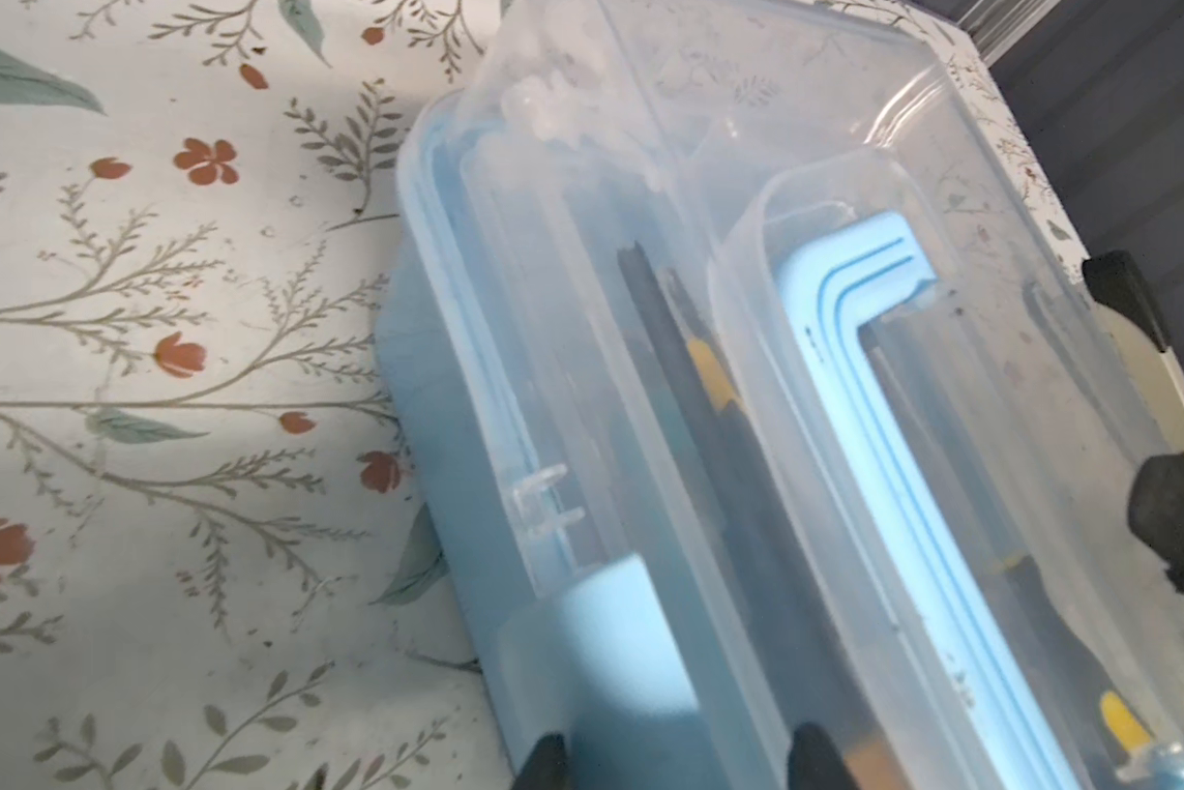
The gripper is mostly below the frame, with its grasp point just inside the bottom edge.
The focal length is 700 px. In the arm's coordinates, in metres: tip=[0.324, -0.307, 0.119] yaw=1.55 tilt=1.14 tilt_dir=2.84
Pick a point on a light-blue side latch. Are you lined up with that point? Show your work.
Light-blue side latch: at (629, 642)
Going straight down, the gripper lands at: (673, 774)
Offset right in the image: about -0.010 m
Offset up in the image: about 0.014 m
Image right, in the arm's axes = (cos(yaw), sin(yaw)) = (cos(1.55), sin(1.55)) = (0.021, 1.000)
Image up, in the arm's axes = (-sin(yaw), cos(yaw)) = (-1.000, 0.021)
Move = offset right * image right + offset up * image up = -0.010 * (0.021, 1.000) + 0.014 * (-1.000, 0.021) = (-0.014, -0.010) m
Target = tip + move = (0.324, -0.307) + (-0.014, -0.010) = (0.310, -0.317) m
Length of the move = sqrt((-0.014)^2 + (-0.010)^2) = 0.017 m
Lined up (within 0.02 m)? 0.017 < 0.02, so yes
